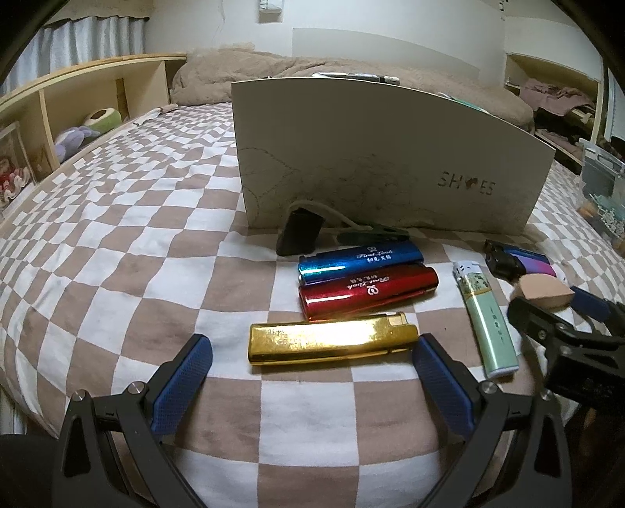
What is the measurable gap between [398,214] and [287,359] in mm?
143

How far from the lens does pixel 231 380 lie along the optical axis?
0.093 meters

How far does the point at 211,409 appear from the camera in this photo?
8.2cm

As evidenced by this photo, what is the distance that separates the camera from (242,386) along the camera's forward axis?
9.1cm

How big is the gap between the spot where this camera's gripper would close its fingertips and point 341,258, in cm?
4.5

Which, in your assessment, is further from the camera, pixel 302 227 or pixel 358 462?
pixel 302 227

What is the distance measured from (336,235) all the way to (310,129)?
0.243ft

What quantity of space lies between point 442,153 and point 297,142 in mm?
105

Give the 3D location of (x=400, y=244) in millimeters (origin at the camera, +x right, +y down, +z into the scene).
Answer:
(59, -15, 150)

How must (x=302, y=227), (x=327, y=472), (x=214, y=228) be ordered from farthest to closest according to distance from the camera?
(x=214, y=228) → (x=302, y=227) → (x=327, y=472)

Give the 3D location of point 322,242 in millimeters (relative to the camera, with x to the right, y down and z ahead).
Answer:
(8, -17, 161)

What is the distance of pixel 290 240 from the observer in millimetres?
147

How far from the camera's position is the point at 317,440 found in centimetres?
7.6

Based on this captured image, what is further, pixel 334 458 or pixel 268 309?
pixel 268 309

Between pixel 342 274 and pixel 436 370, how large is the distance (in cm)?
7.3

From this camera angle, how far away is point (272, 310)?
12.1 cm

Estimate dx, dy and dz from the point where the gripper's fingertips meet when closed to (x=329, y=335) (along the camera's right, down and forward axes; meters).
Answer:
(0.009, -0.005, -0.029)

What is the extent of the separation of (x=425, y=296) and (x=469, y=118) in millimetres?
132

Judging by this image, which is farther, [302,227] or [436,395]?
[302,227]

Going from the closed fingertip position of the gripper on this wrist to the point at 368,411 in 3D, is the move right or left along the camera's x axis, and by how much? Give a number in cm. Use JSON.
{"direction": "right", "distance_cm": 2.4}

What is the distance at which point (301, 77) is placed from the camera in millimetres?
110

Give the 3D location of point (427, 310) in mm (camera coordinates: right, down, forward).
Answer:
(65, 23, 120)

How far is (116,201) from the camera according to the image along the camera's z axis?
0.661 ft

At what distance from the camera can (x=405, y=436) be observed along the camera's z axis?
74 millimetres

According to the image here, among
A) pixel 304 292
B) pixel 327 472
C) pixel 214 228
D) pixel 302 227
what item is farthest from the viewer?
pixel 214 228

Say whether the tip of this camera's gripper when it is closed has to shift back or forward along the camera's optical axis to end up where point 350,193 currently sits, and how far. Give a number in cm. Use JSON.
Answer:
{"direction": "forward", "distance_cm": 3.7}

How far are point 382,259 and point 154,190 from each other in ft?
0.827
